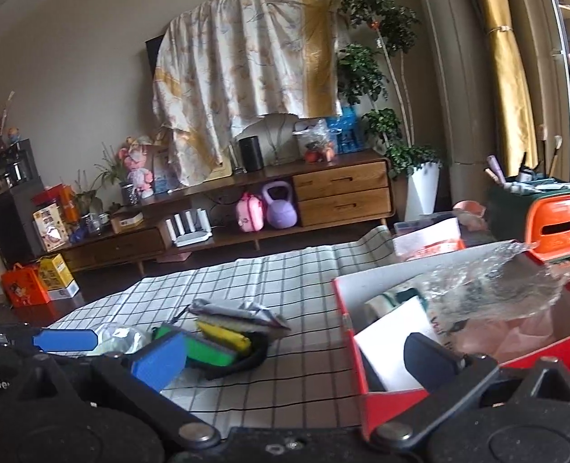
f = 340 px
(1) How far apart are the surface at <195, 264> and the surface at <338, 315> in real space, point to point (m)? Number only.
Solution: 1.71
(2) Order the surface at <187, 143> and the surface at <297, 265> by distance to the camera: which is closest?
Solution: surface at <297, 265>
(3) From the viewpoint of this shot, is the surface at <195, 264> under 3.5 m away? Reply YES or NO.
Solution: YES
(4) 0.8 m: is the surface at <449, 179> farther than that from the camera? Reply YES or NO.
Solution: YES
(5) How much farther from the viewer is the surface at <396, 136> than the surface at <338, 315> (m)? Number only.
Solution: 1.27
